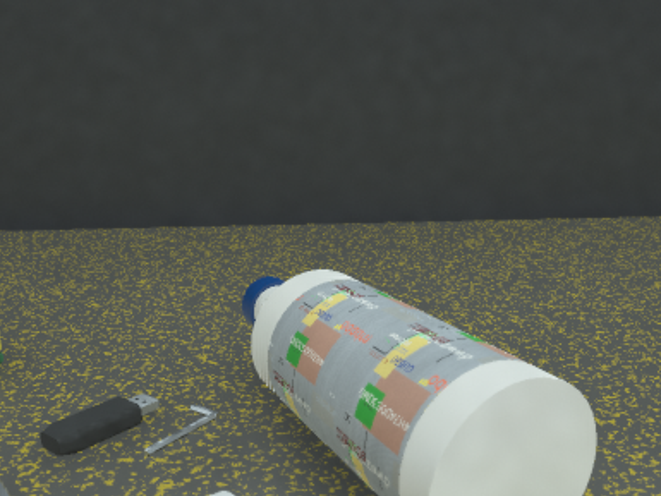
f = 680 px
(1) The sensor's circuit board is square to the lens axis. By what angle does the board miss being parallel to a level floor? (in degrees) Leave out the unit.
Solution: 77
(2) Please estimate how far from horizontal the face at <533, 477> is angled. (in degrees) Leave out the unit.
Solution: 90
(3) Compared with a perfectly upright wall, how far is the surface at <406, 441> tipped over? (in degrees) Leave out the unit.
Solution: 22
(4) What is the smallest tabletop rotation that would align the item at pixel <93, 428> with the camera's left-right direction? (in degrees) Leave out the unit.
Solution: 53
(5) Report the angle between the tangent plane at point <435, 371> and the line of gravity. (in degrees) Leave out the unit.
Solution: 63
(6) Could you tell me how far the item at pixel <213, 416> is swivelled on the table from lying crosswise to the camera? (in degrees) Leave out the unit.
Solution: 56
